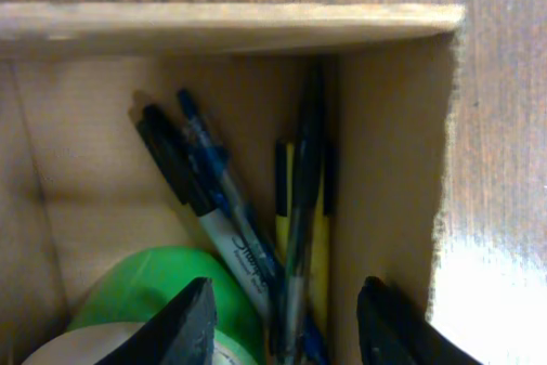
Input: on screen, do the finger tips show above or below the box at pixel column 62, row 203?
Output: The finger tips appear below the box at pixel column 62, row 203 in the frame.
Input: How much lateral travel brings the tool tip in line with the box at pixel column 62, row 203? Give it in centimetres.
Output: Roughly 10.3 centimetres left.
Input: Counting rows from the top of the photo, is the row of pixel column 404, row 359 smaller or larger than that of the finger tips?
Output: The row number is larger for pixel column 404, row 359.
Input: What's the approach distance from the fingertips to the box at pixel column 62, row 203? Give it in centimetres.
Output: Roughly 6.3 centimetres.
